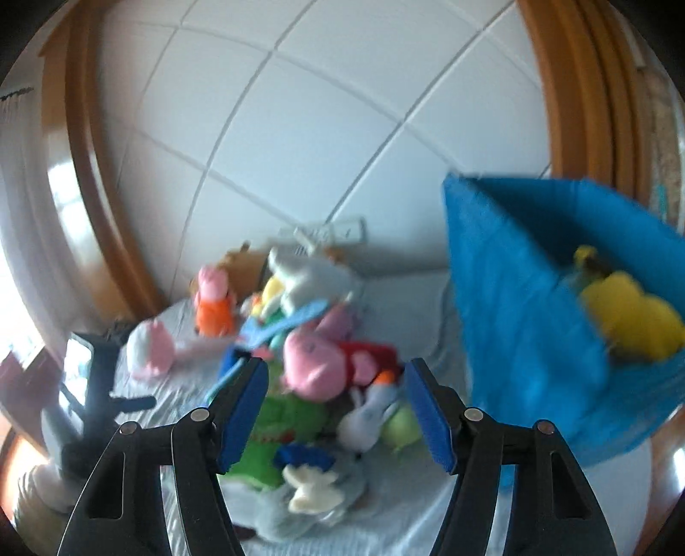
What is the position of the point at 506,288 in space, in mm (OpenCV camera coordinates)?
(136, -3, 183)

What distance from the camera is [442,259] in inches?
30.50

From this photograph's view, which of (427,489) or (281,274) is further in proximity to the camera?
(281,274)

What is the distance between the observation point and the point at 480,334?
27.6cm

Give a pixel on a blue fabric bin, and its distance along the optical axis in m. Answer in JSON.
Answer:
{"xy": [513, 308], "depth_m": 0.167}

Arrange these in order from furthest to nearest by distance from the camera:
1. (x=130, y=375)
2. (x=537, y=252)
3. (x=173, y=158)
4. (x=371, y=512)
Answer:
(x=173, y=158) > (x=130, y=375) > (x=371, y=512) > (x=537, y=252)

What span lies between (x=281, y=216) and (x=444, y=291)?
1.687ft

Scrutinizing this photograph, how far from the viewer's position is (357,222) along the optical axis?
0.744 meters

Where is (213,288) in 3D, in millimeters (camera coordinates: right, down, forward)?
(-326, -10, 640)

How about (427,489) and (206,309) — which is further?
(206,309)

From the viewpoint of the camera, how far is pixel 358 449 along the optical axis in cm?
32.5

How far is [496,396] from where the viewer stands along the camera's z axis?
20.1 cm

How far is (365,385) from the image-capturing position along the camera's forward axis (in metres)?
0.384

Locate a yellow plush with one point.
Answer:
(629, 316)

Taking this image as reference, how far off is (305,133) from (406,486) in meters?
0.803

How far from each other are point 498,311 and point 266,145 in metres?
0.712

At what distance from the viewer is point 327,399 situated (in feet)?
1.233

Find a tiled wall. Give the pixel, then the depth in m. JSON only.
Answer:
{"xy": [299, 128], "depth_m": 0.618}

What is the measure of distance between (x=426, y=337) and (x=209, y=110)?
2.840 feet

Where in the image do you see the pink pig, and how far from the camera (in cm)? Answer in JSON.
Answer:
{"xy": [317, 363], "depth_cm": 36.6}

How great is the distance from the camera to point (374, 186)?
0.688 m
